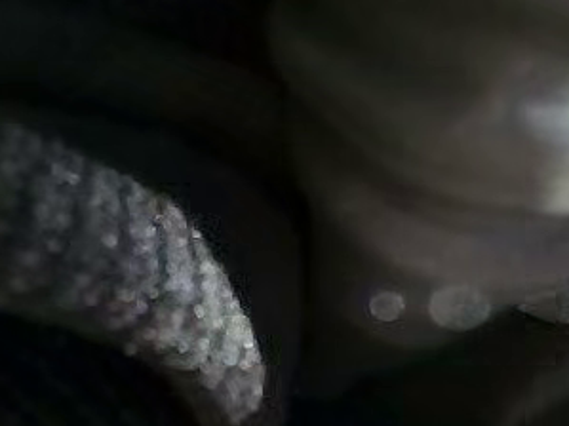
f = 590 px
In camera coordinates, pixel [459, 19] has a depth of 5.7 centimetres.
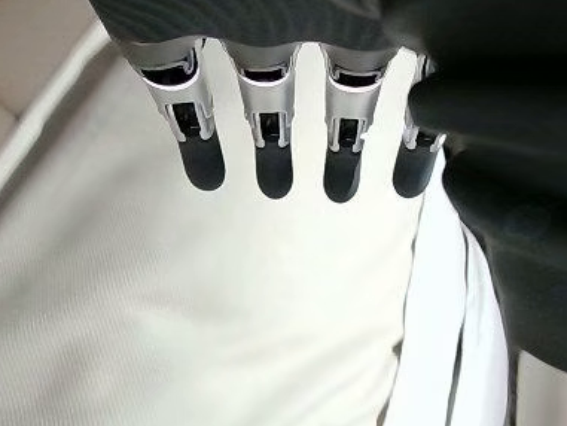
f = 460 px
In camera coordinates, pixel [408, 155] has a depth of 15.4 centimetres.
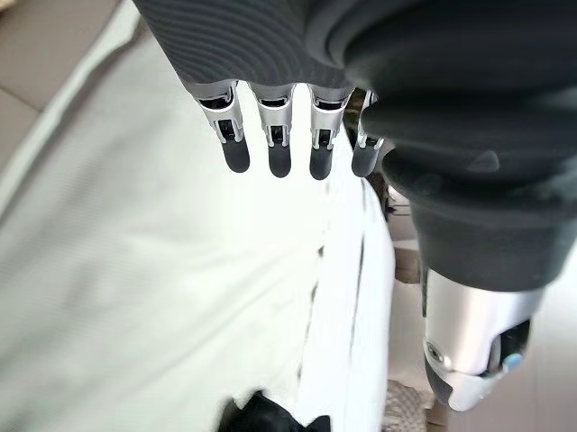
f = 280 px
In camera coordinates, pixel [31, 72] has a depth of 33.1 centimetres.
